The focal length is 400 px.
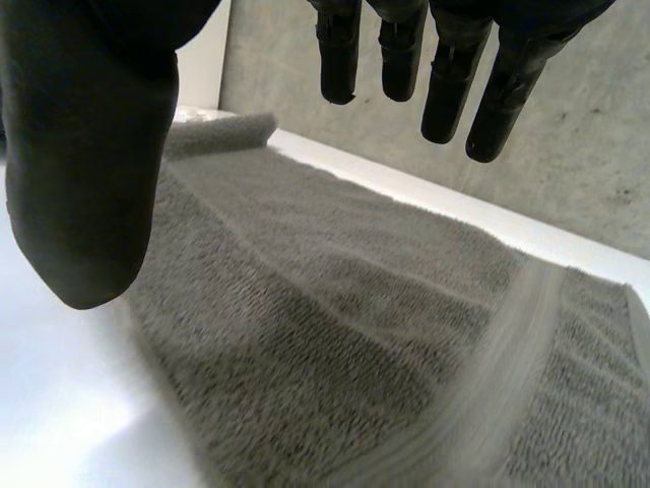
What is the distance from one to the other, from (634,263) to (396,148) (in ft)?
1.270

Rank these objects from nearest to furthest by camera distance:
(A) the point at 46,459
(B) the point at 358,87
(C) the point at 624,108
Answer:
(A) the point at 46,459, (C) the point at 624,108, (B) the point at 358,87

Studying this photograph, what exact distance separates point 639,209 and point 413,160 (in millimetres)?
329

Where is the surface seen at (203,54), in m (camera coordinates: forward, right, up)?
(0.813, -0.241, 0.381)

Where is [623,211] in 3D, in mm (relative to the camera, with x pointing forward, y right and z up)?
(549, 418, 40)

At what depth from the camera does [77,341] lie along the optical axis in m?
0.190

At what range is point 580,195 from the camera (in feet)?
1.880

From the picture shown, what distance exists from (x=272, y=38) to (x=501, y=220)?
56.6 centimetres

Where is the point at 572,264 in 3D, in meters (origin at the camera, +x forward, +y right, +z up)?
(0.457, 0.289, -0.028)

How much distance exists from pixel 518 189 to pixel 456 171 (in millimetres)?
100

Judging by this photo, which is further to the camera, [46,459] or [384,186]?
[384,186]

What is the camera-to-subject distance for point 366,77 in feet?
2.335

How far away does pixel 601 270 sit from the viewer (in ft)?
1.515

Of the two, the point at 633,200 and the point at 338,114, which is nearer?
the point at 633,200

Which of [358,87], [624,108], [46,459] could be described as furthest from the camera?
[358,87]

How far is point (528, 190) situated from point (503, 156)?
0.215 feet

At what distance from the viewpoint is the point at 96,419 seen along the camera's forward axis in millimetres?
160

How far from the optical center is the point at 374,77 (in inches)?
27.67

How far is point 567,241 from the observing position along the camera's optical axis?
0.544 metres

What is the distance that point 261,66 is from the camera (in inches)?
32.62

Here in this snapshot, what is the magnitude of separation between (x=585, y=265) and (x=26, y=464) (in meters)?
0.526

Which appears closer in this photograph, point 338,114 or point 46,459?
point 46,459

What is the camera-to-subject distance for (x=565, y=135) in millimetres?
567
